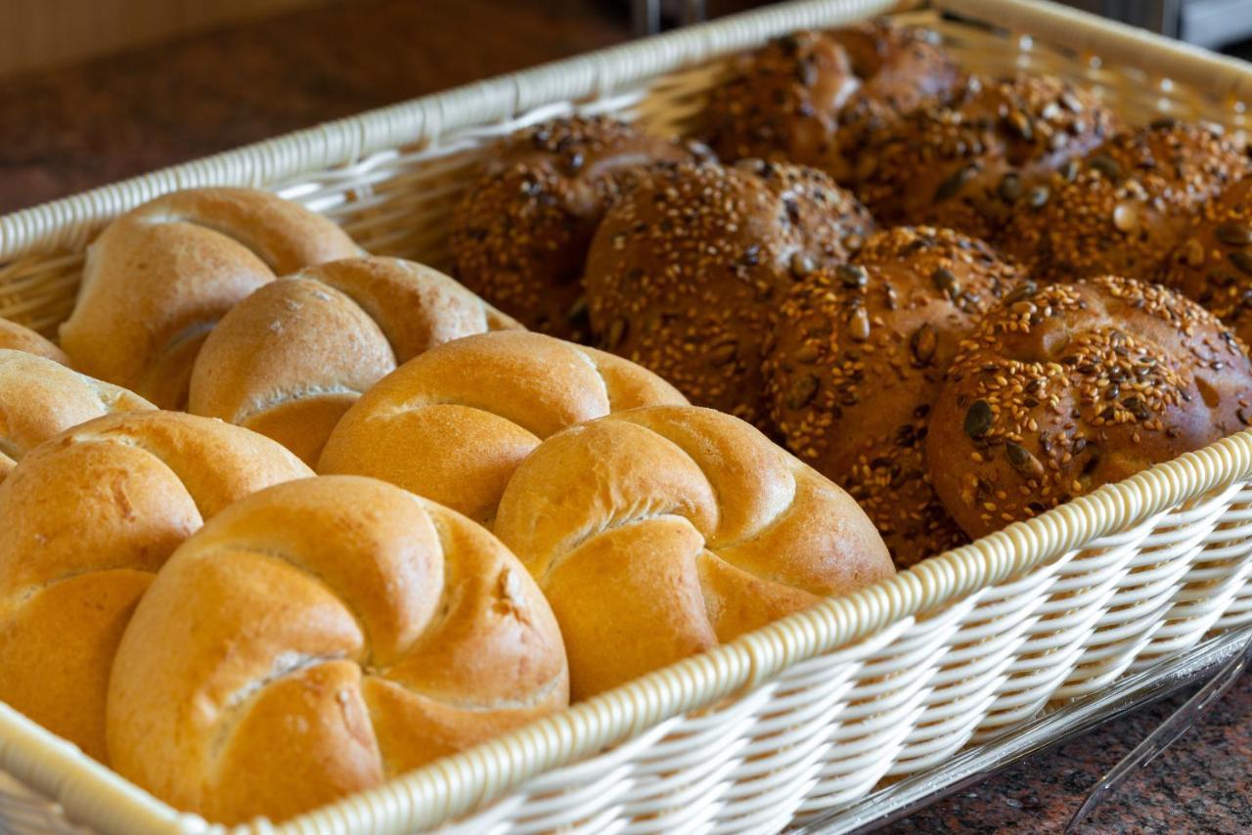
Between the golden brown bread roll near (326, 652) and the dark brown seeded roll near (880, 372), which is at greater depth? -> The dark brown seeded roll.
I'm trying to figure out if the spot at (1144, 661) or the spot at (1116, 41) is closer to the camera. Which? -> The spot at (1144, 661).
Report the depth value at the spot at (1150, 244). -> 0.714 metres.
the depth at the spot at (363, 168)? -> 0.773 metres.
